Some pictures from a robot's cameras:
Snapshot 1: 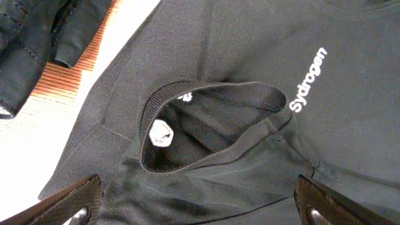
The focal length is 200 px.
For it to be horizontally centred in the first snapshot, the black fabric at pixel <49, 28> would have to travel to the right.
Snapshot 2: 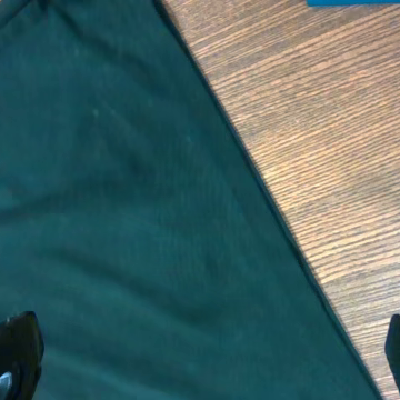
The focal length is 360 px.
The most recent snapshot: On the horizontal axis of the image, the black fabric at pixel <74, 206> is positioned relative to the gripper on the left.
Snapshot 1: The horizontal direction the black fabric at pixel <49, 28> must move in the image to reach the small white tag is right.
